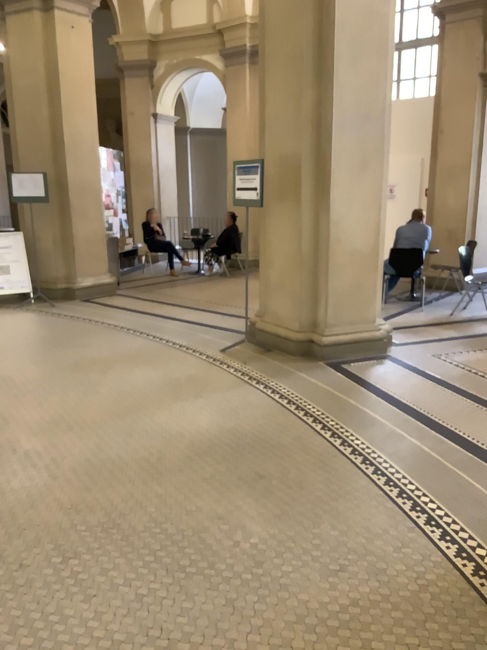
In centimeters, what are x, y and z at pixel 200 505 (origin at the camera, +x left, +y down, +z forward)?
(22, 92, 275)

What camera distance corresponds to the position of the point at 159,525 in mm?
2586

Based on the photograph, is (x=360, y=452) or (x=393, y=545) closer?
(x=393, y=545)

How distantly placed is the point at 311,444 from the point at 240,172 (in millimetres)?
2622

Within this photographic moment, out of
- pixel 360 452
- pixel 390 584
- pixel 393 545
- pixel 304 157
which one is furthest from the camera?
pixel 304 157

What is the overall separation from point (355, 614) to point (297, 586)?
254 millimetres

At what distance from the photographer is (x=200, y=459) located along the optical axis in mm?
3221

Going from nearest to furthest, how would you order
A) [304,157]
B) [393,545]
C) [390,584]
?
[390,584] < [393,545] < [304,157]

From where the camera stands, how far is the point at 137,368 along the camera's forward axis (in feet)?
15.8

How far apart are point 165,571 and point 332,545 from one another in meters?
0.74

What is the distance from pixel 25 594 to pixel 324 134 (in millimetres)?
4121

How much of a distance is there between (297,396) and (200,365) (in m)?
1.07

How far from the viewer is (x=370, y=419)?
3764mm

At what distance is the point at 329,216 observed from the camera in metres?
4.84

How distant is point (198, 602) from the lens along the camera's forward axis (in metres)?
2.11

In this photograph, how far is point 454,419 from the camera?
375 centimetres

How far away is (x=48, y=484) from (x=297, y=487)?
4.40 feet

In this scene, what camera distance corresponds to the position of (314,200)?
497cm

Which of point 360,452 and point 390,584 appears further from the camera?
point 360,452

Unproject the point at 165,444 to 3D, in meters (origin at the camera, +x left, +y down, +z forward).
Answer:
(0.50, 0.76, 3.42)

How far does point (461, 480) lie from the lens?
296 centimetres

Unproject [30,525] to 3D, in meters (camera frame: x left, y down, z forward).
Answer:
(1.02, 0.96, 2.59)
